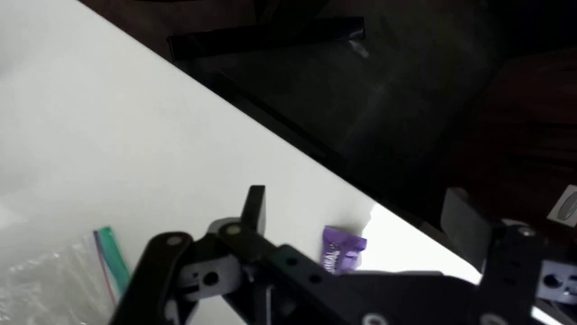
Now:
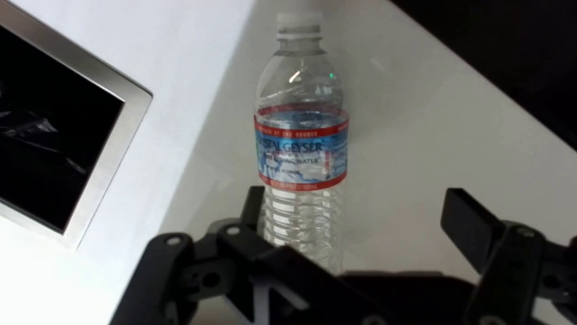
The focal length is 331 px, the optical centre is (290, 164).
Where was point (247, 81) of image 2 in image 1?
out of view
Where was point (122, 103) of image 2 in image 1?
out of view
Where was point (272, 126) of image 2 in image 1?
out of view
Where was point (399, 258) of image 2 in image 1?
[76, 201]
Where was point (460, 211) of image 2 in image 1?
on the gripper
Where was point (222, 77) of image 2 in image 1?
out of view
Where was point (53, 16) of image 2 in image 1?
out of view
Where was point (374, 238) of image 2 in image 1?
[44, 181]
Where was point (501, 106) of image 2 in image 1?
[128, 47]
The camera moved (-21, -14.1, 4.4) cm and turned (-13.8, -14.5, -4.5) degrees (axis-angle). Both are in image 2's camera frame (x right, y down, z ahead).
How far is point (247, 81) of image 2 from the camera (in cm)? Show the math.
Match in image 1: out of view, so can't triangulate
Depth ≈ 24.6 cm
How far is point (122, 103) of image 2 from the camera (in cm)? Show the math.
Match in image 1: out of view, so can't triangulate
Depth ≈ 25.8 cm
